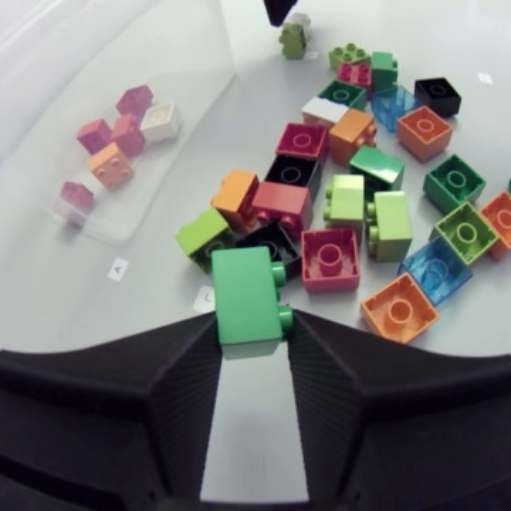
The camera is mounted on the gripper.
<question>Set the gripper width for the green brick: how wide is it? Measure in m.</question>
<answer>0.020 m</answer>
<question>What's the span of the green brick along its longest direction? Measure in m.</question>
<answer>0.031 m</answer>
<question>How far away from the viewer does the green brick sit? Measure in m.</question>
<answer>0.102 m</answer>
